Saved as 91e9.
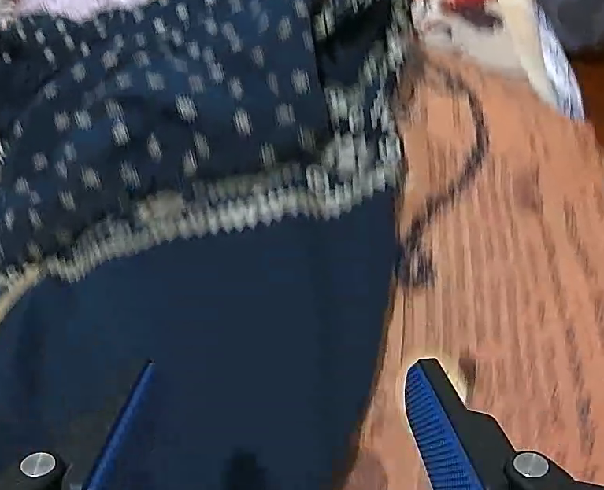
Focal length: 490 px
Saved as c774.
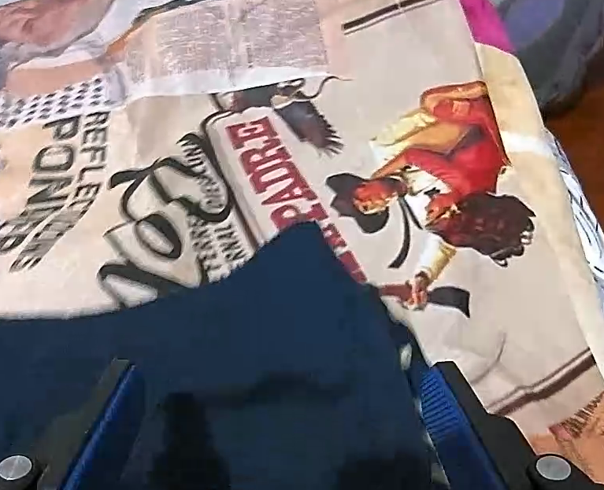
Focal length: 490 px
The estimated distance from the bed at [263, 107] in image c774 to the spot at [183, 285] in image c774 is 191 mm.
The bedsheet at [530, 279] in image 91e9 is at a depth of 234 mm.
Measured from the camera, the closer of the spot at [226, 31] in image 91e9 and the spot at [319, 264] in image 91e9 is the spot at [319, 264] in image 91e9.
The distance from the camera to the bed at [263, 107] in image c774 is 402 mm.
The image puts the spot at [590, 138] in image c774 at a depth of 1038 mm.
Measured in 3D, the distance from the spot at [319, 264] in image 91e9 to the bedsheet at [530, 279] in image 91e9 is 113 mm.
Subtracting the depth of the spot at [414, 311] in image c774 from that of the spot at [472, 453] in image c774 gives -202 mm.
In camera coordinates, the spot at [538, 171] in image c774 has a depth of 372 mm.
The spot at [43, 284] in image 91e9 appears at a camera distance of 246 mm.
